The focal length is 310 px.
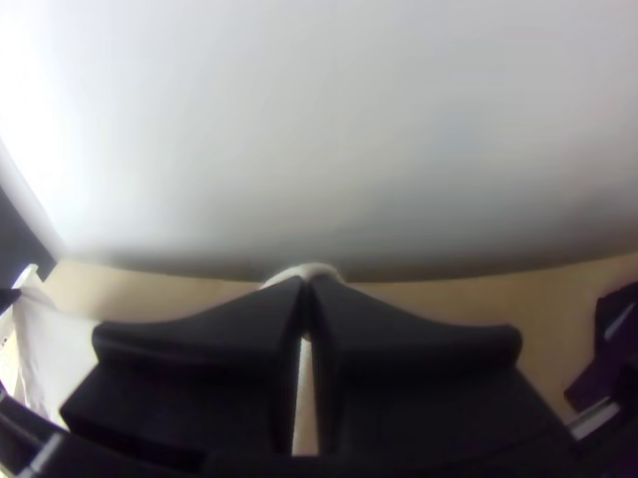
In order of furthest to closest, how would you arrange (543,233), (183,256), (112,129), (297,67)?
1. (183,256)
2. (112,129)
3. (543,233)
4. (297,67)

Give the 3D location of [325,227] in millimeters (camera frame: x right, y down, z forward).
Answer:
(9, -16, 405)

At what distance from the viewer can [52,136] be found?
1.466ft

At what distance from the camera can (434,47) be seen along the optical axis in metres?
0.213

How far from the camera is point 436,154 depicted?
11.38 inches

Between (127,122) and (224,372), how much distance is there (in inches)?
18.26

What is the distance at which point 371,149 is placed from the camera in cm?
30.6

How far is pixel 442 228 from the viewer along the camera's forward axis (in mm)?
356

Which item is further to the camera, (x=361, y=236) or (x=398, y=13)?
(x=361, y=236)

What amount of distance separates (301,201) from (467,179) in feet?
0.666

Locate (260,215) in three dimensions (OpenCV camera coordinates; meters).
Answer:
(-0.083, -0.032, 0.423)

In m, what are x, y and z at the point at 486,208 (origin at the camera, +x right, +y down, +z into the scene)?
(0.196, -0.031, 0.318)

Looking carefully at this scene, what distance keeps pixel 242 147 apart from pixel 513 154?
309 mm

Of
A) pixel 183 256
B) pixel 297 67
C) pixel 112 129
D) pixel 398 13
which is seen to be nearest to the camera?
pixel 398 13

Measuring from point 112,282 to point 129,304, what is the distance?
98mm

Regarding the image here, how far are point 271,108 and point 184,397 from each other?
0.310 m

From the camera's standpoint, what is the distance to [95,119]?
1.230 feet

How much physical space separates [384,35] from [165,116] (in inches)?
11.38

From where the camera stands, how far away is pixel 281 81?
0.900 ft

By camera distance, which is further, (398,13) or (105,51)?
(105,51)

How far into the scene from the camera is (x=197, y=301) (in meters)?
0.349

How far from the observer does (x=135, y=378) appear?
3.8cm

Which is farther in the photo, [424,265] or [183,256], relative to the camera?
[183,256]
